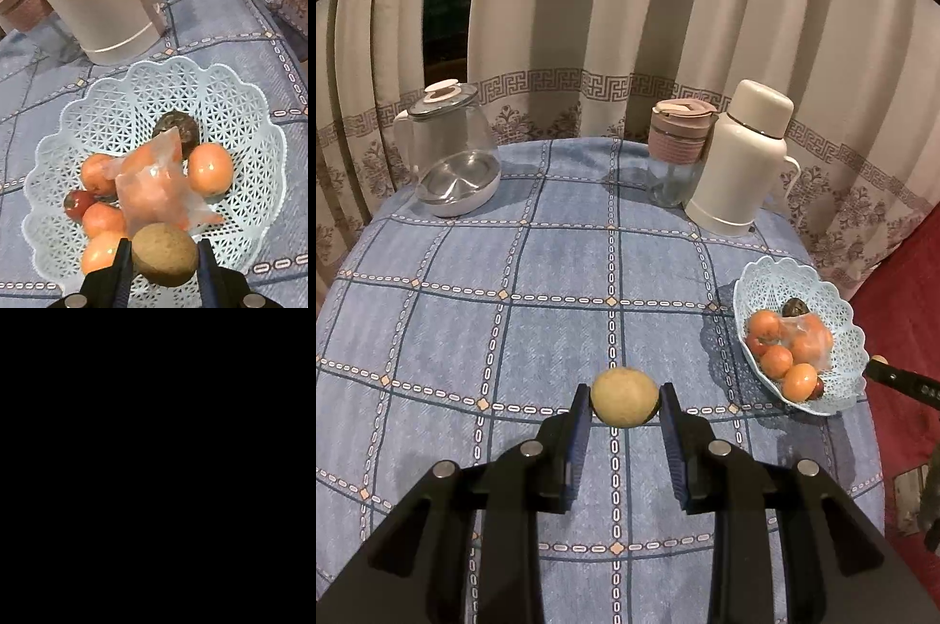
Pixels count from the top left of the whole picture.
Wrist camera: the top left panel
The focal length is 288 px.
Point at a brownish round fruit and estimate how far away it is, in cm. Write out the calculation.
Position in the image: (164, 254)
Endpoints: (163, 222), (166, 287)
Span in pixels = sqrt((166 - 163)^2 + (287 - 222)^2) = 65 px
Real span ≈ 2.7 cm
Depth = focal length * real span / span in pixels = 288 * 2.7 / 65 = 12.0 cm
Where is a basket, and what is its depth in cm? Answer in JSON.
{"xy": [235, 104], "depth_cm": 22.1}
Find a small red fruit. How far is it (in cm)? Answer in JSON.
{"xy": [78, 204], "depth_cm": 23.3}
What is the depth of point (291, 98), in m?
0.250
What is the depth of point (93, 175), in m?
0.238
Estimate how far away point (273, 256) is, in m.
0.192
